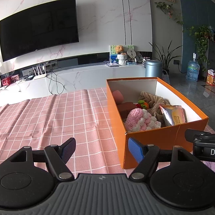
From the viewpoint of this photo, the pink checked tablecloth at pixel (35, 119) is 0.4 metres away.
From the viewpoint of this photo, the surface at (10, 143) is 0.3 metres away.
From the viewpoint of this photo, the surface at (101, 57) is 1.7 metres away.
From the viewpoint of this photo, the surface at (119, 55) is 1.6 metres away.
